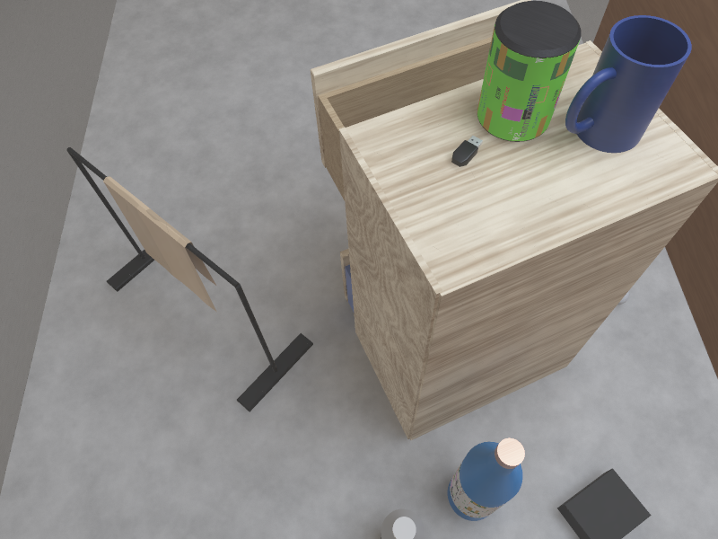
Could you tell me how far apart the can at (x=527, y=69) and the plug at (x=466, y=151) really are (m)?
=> 0.094 m
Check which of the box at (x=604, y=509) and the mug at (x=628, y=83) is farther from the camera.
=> the box
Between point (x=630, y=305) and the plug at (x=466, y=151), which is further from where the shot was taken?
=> point (x=630, y=305)
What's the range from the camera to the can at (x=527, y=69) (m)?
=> 0.490 m
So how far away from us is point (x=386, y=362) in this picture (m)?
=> 0.848 m
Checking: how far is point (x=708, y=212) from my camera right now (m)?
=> 1.342 m
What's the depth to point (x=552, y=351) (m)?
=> 0.844 m
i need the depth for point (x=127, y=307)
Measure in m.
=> 1.070 m
